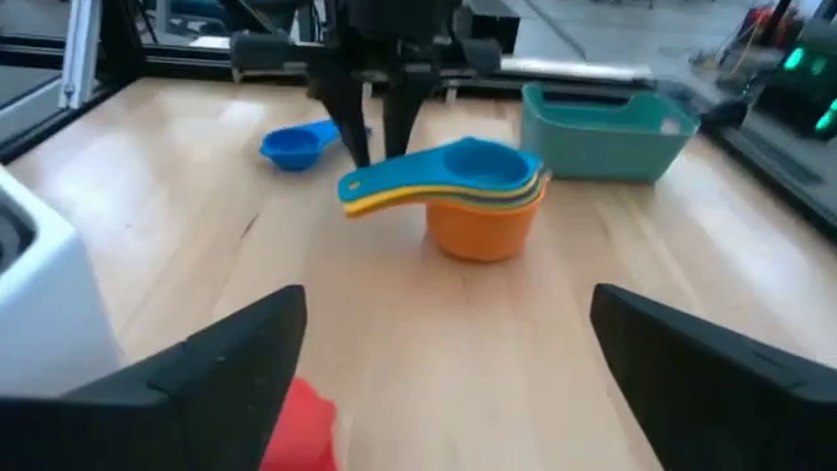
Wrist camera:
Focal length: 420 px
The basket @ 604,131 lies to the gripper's right.
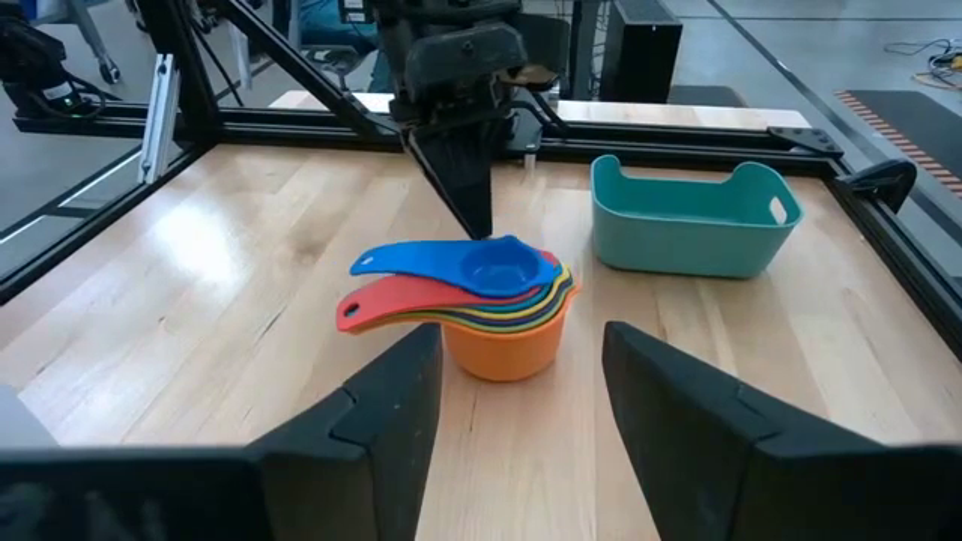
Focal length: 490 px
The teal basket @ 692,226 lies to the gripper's right.
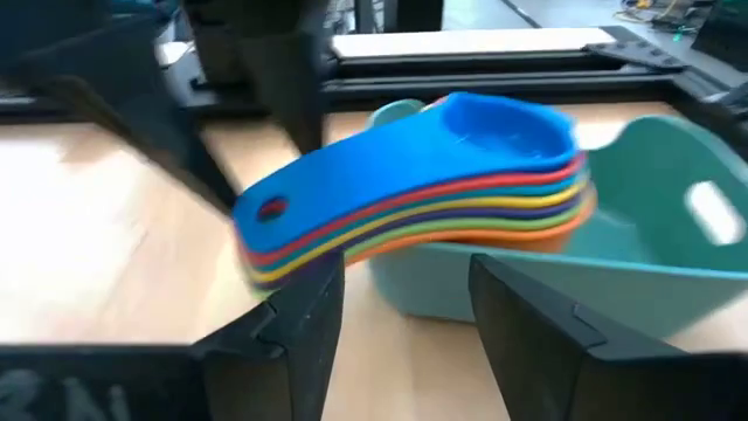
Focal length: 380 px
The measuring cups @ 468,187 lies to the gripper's right.
